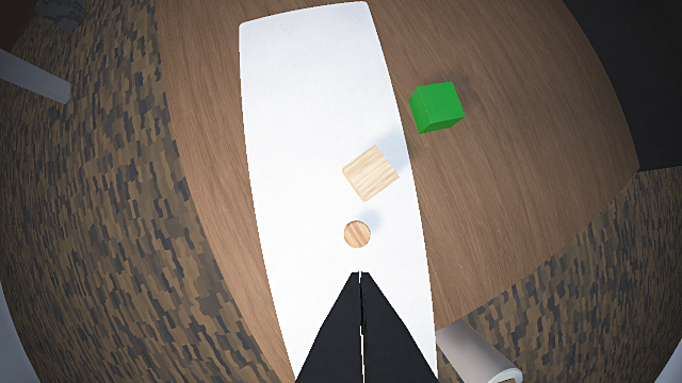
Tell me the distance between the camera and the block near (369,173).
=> 28.8 cm
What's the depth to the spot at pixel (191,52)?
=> 34.7 cm
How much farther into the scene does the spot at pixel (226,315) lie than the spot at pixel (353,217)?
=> 81.1 cm
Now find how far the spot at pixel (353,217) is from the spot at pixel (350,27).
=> 28.3 cm
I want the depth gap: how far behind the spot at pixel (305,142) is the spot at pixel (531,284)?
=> 81.5 cm
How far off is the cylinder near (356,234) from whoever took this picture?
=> 30.5 cm
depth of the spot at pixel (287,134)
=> 33.7 cm
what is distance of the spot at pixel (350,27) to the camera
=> 34.7 cm
